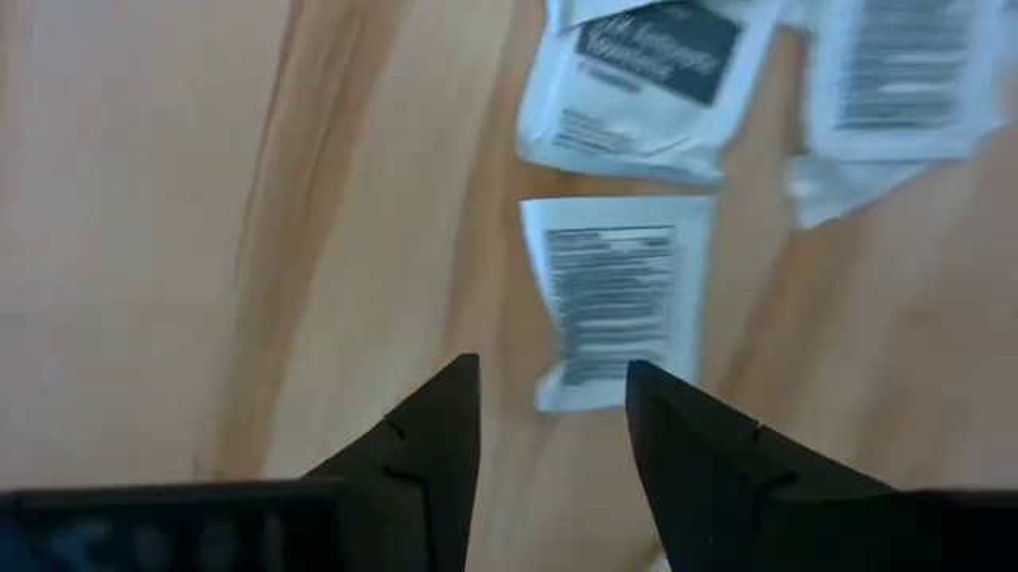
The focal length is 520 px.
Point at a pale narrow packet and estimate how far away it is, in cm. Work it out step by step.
Position in the image: (621, 248)
Edges: (546, 305), (702, 302)
Span in the image = √((702 − 546)² + (305 − 302)²) = 156 px
Real span ≈ 4.2 cm
Distance from the camera = focal length × real span / span in the image = 520 × 4.2 / 156 = 14.0 cm
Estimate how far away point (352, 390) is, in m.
0.129
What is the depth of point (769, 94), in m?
0.124
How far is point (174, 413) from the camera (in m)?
0.124
